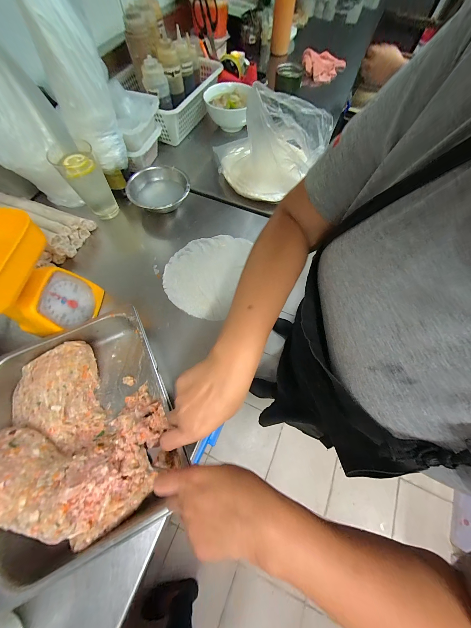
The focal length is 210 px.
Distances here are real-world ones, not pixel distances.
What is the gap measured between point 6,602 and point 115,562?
0.376ft

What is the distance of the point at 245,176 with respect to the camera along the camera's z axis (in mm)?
548

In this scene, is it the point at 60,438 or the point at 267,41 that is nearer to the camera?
the point at 60,438

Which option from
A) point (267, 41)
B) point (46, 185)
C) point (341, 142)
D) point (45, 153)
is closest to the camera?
point (341, 142)

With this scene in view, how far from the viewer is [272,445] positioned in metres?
1.122

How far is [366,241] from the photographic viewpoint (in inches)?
7.81

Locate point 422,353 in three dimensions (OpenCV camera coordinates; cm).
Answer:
(14.0, 3.0, 15.7)

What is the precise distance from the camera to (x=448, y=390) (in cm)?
14.2

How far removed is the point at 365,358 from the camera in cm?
19.4

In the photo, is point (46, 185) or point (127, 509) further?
point (46, 185)

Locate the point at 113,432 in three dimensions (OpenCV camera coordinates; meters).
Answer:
(-0.211, 0.204, 0.363)

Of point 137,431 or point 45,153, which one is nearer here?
point 137,431

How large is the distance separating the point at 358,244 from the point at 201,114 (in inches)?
31.43

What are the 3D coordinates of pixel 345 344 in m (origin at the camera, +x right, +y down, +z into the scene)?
(0.113, 0.032, 0.215)

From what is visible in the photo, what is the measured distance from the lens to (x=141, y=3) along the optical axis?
535 millimetres

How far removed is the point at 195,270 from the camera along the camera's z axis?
0.485 m

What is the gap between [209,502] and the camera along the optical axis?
0.680 ft

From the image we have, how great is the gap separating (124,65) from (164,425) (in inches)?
37.44

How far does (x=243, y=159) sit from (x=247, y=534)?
26.78 inches

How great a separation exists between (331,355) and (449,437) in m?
0.109

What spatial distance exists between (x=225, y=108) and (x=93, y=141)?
0.428 meters

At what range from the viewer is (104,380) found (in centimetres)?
39.4

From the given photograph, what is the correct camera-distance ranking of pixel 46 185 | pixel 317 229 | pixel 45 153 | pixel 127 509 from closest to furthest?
pixel 317 229 → pixel 127 509 → pixel 45 153 → pixel 46 185
